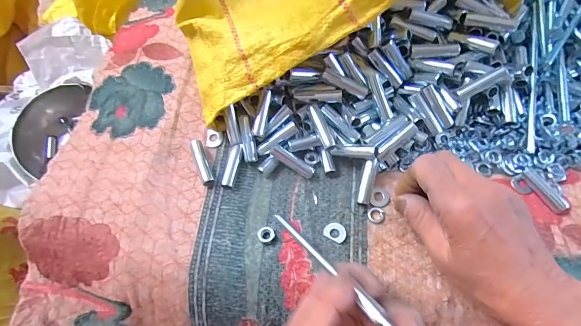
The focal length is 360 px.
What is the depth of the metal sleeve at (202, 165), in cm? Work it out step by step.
Edge pixels: (193, 140), (210, 184)
Real size ≈ 4.2 cm
Size in pixels = √((210 − 193)² + (184 − 140)²) = 47 px
Depth = focal length × real size / size in pixels = 360 × 4.2 / 47 = 32.2 cm
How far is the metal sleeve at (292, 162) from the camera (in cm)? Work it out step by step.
Edge pixels: (271, 148), (313, 175)
Real size ≈ 4.4 cm
Size in pixels = √((313 − 271)² + (175 − 148)²) = 50 px
Depth = focal length × real size / size in pixels = 360 × 4.4 / 50 = 31.7 cm
